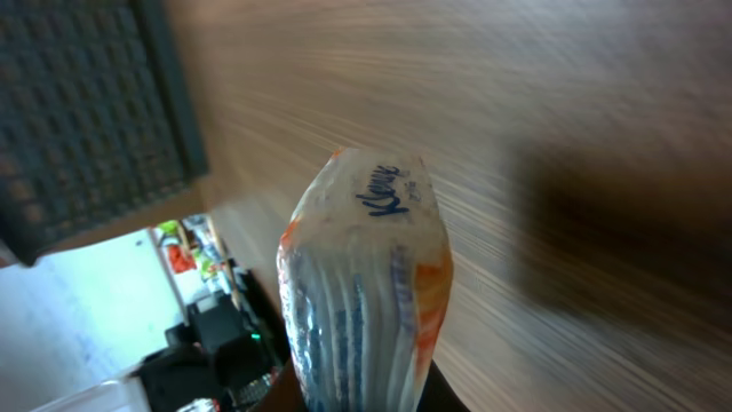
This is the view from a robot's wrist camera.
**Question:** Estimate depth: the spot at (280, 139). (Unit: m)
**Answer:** about 0.248 meters

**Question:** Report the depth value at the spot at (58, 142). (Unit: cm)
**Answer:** about 47.4 centimeters

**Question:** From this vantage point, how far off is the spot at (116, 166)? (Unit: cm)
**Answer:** about 52.5 centimeters

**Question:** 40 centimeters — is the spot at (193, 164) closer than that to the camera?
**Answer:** no

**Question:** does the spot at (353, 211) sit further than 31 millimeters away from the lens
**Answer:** yes

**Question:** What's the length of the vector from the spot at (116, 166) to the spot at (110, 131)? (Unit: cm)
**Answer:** about 5.1 centimeters

